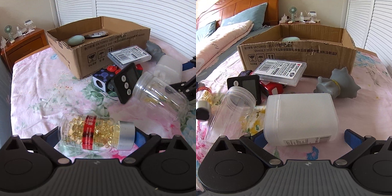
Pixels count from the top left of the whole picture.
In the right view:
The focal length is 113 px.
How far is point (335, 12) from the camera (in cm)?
106.0
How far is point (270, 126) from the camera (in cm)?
11.0
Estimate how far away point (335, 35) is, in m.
0.353
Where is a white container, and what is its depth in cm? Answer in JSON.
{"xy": [300, 117], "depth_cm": 12.0}
